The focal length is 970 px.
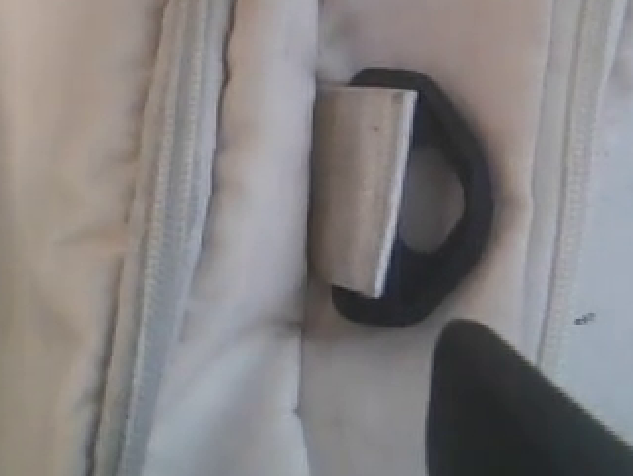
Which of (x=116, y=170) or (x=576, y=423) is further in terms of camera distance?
(x=116, y=170)

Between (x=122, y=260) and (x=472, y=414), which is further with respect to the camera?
(x=122, y=260)

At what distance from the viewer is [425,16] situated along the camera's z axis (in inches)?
7.03

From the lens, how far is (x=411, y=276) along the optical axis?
0.18 metres

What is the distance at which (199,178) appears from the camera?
0.17 m

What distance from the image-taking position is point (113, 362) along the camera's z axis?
0.17 meters

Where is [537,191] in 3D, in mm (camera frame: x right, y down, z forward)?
(40, -9, 183)

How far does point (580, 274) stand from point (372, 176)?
0.610 ft

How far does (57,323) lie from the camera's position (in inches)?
6.87

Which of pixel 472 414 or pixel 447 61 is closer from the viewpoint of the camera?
pixel 472 414

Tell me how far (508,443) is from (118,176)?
0.320 ft

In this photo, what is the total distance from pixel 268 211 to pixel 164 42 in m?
0.04

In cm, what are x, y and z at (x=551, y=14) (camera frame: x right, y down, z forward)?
(4.1, -4.0, 17.5)

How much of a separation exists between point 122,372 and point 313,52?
2.63 inches

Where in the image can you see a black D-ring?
(425, 203)

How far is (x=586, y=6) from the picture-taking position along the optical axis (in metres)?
0.18

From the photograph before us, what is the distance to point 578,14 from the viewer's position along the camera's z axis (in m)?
0.18

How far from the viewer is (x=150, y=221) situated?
0.562ft
